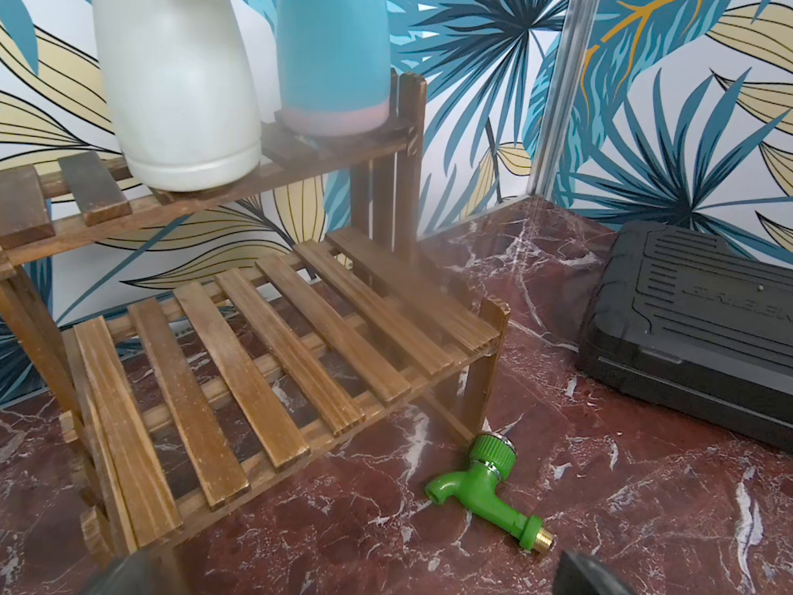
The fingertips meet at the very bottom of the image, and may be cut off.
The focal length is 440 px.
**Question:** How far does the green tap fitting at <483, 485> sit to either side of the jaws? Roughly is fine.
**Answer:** 12 centimeters right.

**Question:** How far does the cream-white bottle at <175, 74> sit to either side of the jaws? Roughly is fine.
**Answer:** 9 centimeters left.

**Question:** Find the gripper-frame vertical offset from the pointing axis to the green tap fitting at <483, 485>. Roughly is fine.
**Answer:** 21 centimeters down.

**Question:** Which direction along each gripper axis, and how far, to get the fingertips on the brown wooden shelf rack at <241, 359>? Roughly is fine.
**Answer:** 8 centimeters left, 8 centimeters down, 22 centimeters forward.

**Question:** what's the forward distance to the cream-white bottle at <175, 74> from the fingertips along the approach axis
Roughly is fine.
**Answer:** 19 centimeters.

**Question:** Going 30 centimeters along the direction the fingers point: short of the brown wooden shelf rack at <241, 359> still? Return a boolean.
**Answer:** False

